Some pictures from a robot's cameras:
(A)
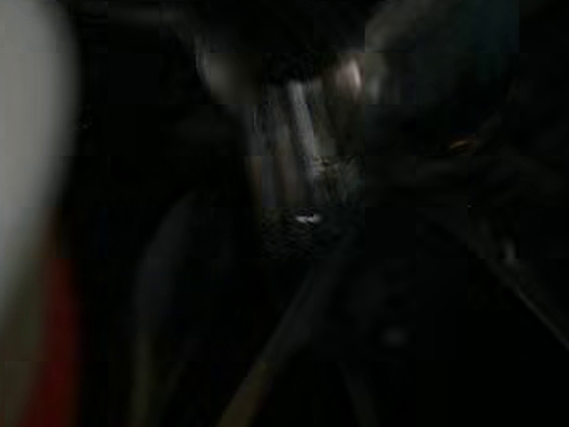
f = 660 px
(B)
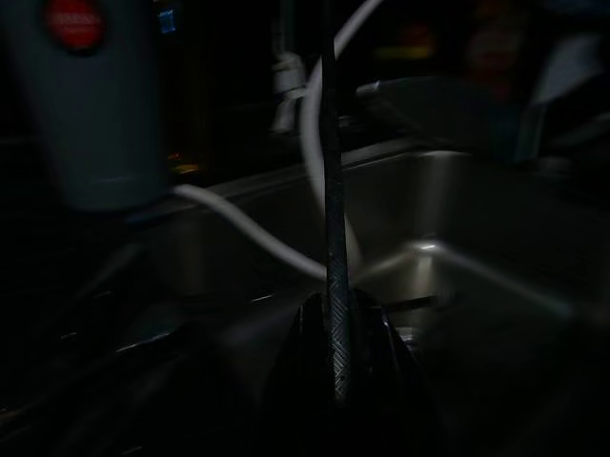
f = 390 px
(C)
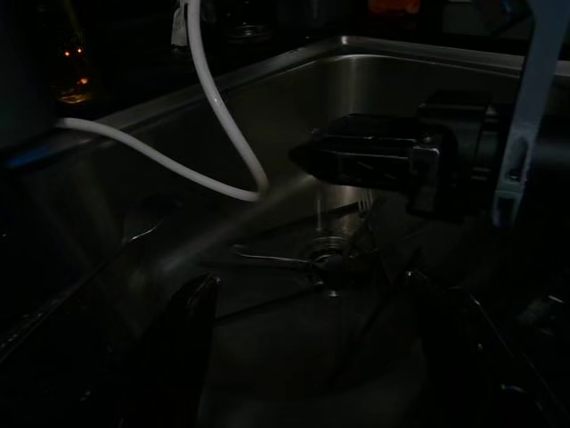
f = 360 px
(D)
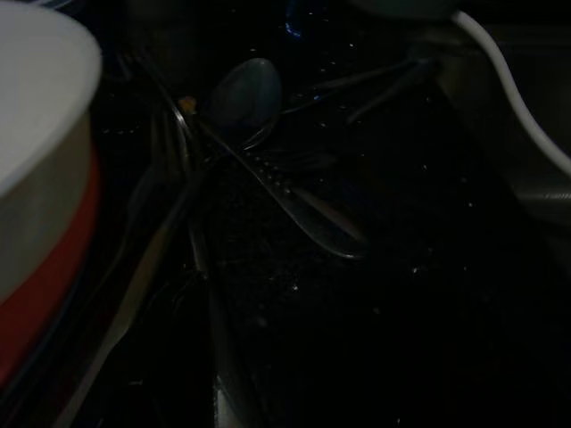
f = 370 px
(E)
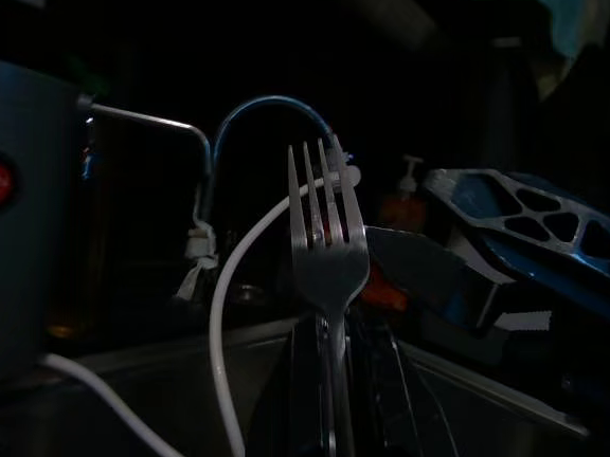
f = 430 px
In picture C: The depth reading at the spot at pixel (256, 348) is 38.8 cm.
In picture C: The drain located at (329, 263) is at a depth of 47.5 cm.
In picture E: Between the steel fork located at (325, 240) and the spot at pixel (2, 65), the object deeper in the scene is the spot at pixel (2, 65).
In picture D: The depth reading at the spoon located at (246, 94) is 17.0 cm.
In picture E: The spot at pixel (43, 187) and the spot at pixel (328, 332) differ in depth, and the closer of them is the spot at pixel (328, 332).
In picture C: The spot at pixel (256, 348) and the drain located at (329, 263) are 14.6 cm apart.
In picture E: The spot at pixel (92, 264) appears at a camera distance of 42.3 cm.
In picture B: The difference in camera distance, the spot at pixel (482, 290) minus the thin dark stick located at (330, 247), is 47.9 cm.
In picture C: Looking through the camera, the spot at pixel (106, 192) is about 36.8 cm away.
